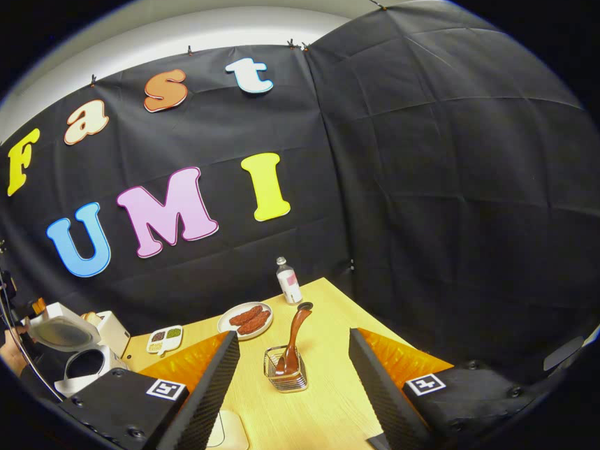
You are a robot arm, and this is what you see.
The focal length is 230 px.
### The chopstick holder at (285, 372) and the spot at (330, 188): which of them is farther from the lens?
The more distant is the spot at (330, 188).

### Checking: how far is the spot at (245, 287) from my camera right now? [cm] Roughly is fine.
Depth: 88 centimetres.

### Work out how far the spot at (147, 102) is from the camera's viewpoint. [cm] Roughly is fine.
Roughly 64 centimetres from the viewpoint.

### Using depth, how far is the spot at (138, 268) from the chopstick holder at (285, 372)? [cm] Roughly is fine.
~71 centimetres

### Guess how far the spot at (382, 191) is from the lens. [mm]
Close to 848 millimetres.

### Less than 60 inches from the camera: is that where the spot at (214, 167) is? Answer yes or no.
Yes.

